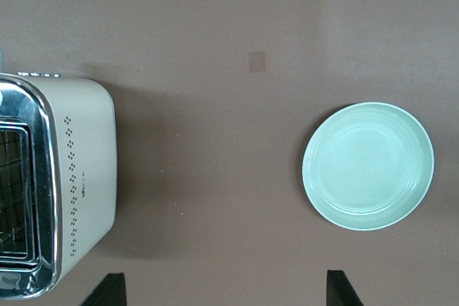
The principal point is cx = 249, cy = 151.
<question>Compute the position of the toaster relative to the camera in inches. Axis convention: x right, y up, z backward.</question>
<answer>(-8.2, 0.6, -13.4)</answer>
